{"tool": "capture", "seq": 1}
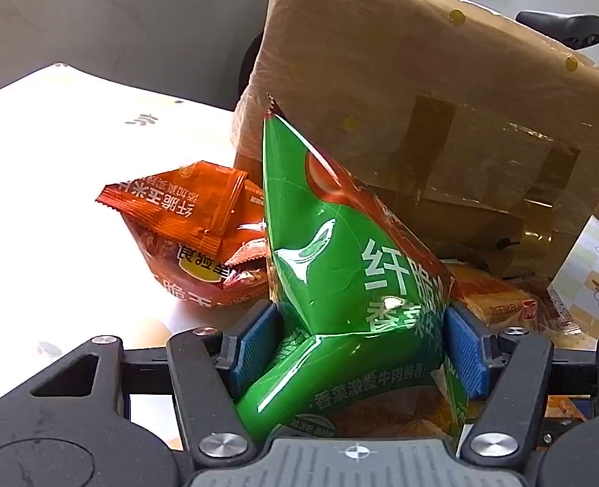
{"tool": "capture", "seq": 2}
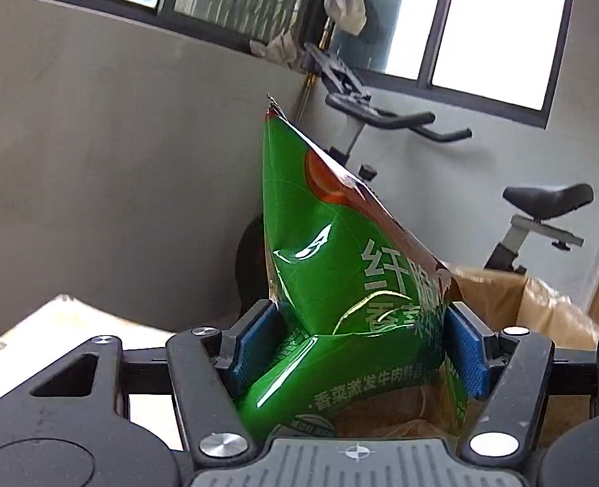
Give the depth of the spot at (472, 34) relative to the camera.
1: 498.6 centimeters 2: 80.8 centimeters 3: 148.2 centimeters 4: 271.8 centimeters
3

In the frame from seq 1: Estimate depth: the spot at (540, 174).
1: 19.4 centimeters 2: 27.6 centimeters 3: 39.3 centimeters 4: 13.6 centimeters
2

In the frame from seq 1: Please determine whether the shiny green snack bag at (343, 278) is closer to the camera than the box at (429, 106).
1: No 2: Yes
2

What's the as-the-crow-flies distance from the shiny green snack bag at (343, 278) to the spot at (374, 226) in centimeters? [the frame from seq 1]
1.9 centimeters

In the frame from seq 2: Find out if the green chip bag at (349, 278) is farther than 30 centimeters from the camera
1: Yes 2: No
2

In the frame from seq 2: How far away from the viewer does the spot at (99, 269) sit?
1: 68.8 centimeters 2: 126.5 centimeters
2

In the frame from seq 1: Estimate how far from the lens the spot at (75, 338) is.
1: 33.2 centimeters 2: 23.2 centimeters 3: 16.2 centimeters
2

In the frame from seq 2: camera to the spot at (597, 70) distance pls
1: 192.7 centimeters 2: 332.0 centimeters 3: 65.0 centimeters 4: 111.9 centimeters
4

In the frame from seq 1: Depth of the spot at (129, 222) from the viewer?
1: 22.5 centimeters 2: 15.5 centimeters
1

